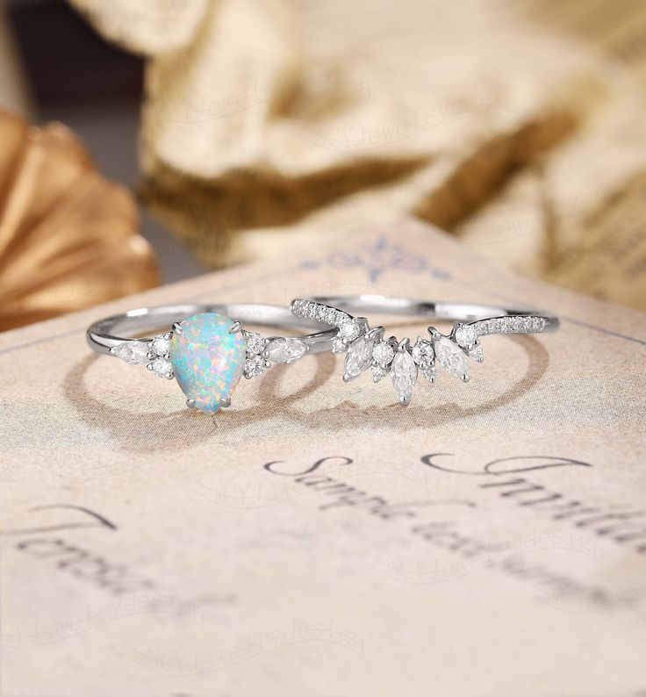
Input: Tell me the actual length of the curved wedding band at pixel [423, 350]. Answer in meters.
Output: 0.020 m end to end.
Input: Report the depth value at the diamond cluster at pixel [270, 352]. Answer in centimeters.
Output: It's roughly 10.8 cm from the lens.
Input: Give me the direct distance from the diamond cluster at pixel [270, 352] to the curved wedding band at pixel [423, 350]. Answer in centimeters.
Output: Around 1.2 cm.
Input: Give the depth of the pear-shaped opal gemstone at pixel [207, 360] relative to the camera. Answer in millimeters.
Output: The pear-shaped opal gemstone at pixel [207, 360] sits about 105 mm away.
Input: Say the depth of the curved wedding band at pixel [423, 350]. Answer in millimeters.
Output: Roughly 109 mm from the viewpoint.
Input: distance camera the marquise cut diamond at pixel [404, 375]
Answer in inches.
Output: Estimated at 4.2 in.
